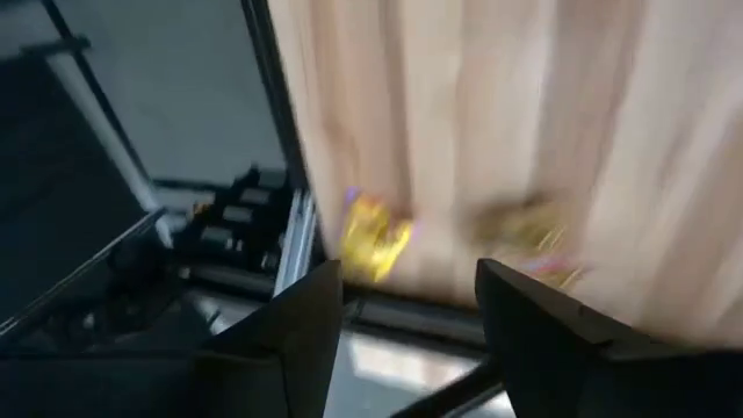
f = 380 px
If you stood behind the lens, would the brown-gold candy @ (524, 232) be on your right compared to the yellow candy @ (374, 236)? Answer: Yes.
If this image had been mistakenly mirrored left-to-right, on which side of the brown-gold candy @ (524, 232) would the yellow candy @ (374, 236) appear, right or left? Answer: Right.
